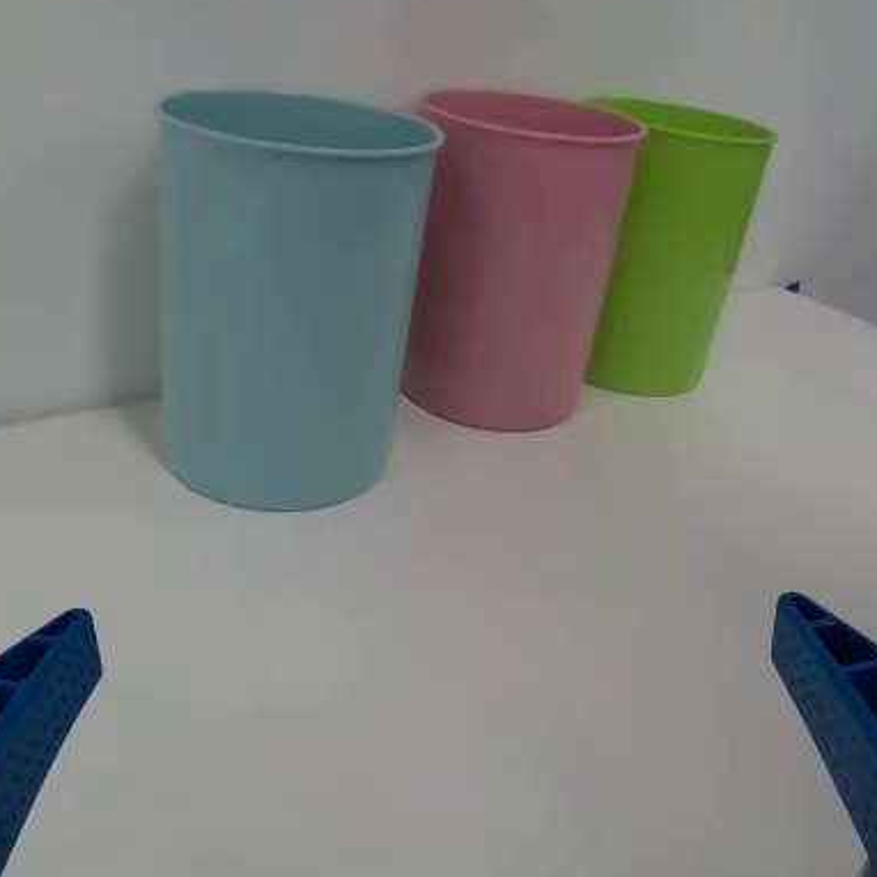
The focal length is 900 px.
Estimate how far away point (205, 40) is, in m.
0.57
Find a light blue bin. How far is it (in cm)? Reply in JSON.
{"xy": [288, 297], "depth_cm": 48.5}
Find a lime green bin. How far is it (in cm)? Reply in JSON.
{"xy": [676, 244], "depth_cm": 70.3}
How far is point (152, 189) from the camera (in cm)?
58.8
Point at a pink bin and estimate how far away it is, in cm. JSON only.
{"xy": [513, 258], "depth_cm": 61.6}
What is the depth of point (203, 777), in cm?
37.3
